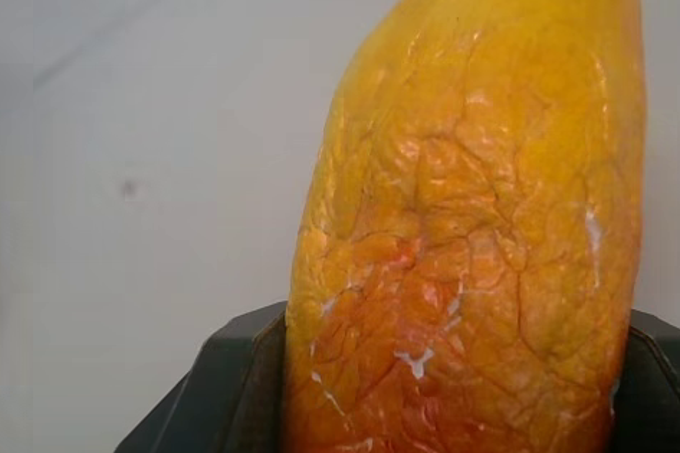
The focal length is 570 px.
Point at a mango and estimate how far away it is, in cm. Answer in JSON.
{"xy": [465, 285], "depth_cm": 6.6}
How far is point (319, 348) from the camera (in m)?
0.07
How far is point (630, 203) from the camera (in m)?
0.07
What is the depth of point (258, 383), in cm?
7.0
